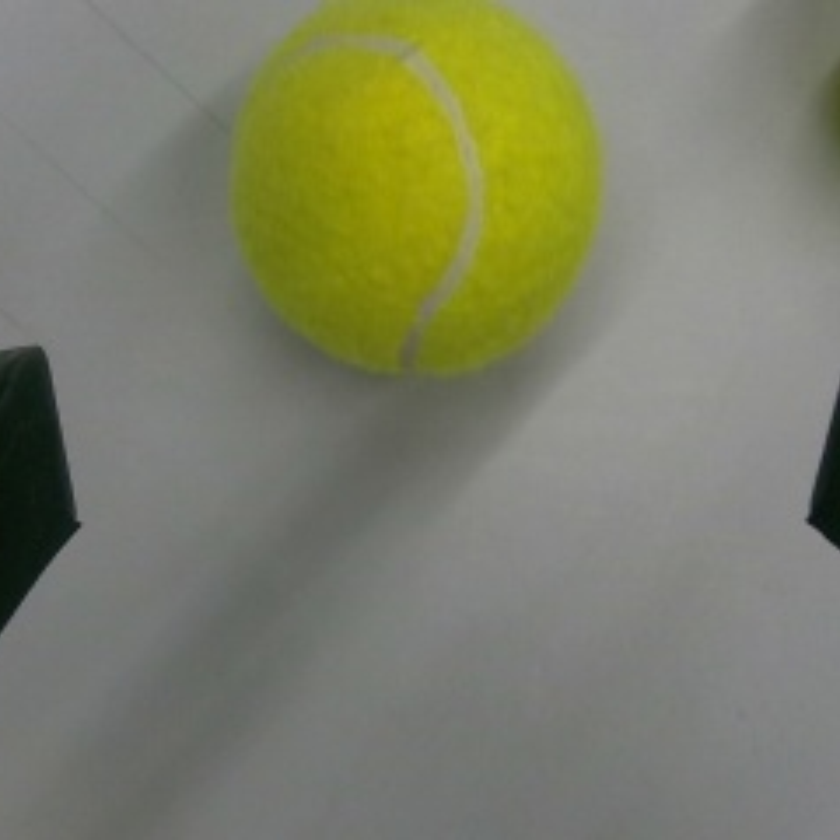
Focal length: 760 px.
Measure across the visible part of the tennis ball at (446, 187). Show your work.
True size ≈ 6.0 cm
Edge pixels: (232, 187), (596, 187)
Size in pixels = 596 − 232 = 364 px
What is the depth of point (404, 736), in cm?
17.1
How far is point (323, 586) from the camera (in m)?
0.169
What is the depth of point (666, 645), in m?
0.182
